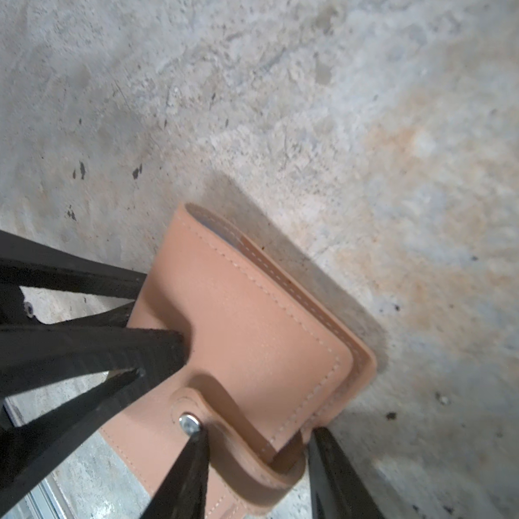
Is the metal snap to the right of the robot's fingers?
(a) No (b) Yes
a
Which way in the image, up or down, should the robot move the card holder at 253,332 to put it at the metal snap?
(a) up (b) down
b
